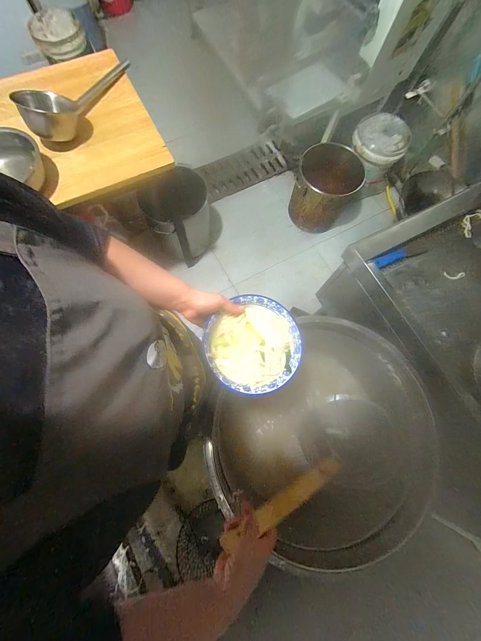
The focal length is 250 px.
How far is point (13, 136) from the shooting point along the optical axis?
27.67 inches

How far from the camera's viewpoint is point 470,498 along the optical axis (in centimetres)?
66.5

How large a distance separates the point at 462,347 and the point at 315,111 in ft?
4.798

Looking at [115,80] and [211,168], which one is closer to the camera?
[115,80]

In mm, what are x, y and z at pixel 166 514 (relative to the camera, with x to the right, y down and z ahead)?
(-245, 638, 821)

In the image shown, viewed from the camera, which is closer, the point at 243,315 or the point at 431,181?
the point at 243,315

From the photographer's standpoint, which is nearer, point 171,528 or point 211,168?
point 171,528

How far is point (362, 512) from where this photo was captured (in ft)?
1.894

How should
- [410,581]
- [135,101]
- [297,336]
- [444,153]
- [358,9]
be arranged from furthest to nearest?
[444,153], [358,9], [135,101], [410,581], [297,336]

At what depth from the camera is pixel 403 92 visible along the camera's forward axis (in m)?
1.435

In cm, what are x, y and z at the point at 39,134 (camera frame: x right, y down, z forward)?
(-62.2, -57.5, 76.9)

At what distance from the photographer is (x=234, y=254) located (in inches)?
61.55

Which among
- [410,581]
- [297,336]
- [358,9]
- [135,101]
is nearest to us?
[297,336]

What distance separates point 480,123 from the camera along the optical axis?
1294 mm

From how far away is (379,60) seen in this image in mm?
1123

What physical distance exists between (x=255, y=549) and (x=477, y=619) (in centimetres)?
57.6

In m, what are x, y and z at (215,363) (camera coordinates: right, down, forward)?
(-0.052, 0.089, 0.511)

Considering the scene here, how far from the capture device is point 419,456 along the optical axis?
60.5 centimetres

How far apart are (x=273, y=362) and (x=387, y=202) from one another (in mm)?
1873

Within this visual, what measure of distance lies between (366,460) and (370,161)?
1.558m

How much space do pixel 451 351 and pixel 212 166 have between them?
1.544 meters

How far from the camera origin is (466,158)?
1.373 m

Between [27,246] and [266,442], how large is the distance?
747 millimetres
